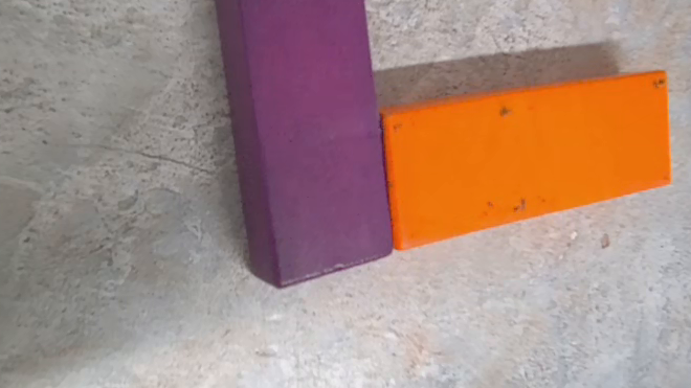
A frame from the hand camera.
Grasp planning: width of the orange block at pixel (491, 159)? About 2.8 centimetres.
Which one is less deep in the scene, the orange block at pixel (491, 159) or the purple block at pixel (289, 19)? The purple block.
